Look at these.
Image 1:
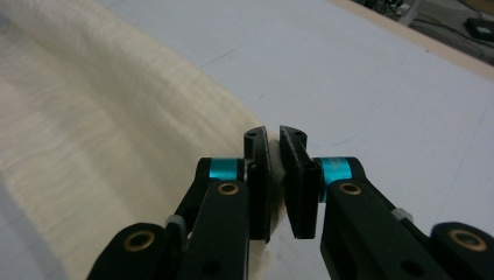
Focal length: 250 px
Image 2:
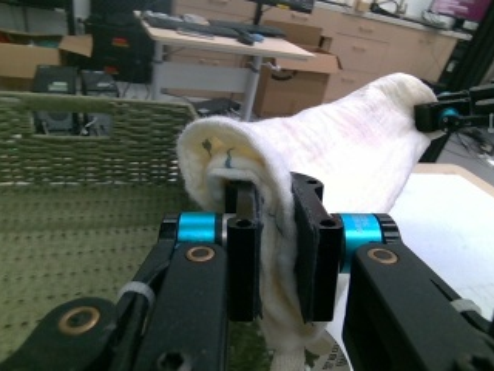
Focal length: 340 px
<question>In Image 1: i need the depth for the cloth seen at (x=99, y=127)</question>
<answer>About 0.174 meters</answer>
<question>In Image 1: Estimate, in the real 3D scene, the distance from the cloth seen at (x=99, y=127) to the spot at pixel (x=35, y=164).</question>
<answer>About 0.042 meters</answer>
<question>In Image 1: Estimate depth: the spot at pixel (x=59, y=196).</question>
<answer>About 0.147 meters</answer>
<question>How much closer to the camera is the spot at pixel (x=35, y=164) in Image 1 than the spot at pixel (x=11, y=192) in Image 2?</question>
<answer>0.217 meters</answer>
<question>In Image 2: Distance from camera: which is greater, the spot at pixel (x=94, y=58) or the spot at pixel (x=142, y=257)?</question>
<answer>The spot at pixel (x=94, y=58)</answer>
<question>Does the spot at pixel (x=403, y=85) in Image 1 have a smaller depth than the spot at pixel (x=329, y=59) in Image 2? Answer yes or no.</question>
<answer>Yes</answer>
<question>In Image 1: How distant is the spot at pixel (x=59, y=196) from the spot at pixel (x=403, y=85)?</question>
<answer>About 0.282 meters</answer>
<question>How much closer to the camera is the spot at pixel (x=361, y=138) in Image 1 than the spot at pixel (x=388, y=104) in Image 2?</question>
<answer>0.080 meters</answer>
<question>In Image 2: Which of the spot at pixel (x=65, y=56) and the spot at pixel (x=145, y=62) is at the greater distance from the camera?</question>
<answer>The spot at pixel (x=145, y=62)</answer>
